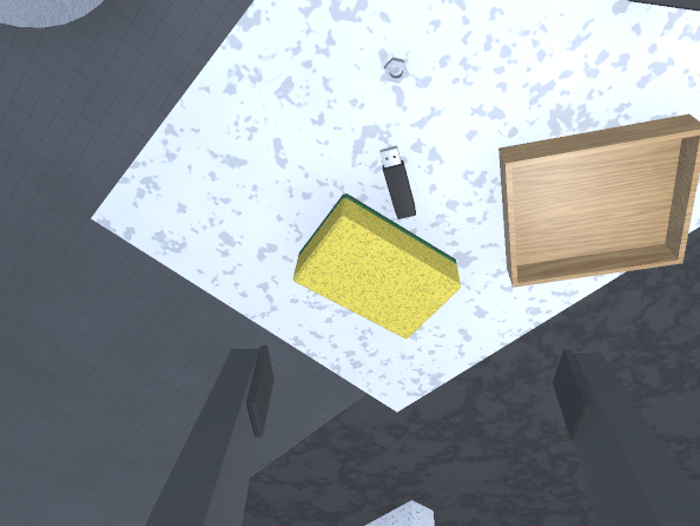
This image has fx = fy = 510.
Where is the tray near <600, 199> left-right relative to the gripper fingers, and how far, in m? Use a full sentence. The left-right offset of the tray near <600, 199> with respect to the end effector is 0.151 m right.
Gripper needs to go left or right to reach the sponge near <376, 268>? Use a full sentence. The sponge near <376, 268> lies to the gripper's left.
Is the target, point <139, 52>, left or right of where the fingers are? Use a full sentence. Relative to the gripper, point <139, 52> is on the left.
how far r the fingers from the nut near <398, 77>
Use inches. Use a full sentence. Right now, the nut near <398, 77> is 9.0 in from the gripper tips.
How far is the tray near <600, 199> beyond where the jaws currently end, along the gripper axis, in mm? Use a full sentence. The axial distance from the jaws to the tray near <600, 199> is 226 mm.
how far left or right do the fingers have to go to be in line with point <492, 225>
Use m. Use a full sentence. To line the gripper up with point <492, 225>, it needs to move 0.076 m right.
